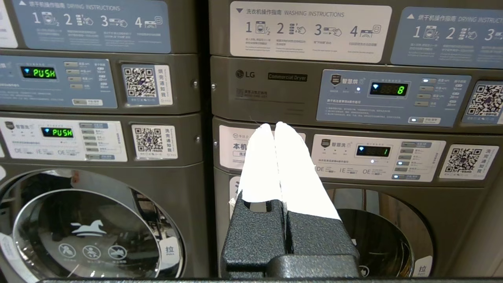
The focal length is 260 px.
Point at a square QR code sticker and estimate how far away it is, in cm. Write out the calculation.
Pixel: (154, 136)
Opposite edges: (134, 142), (176, 142)
Apparent span = 176 - 134 = 42 px
Actual span ≈ 9.7 cm
Depth = focal length * actual span / apparent span = 260 * 9.7 / 42 = 60.0 cm
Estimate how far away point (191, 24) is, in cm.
52.0
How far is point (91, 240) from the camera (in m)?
0.738
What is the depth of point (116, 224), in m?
0.715
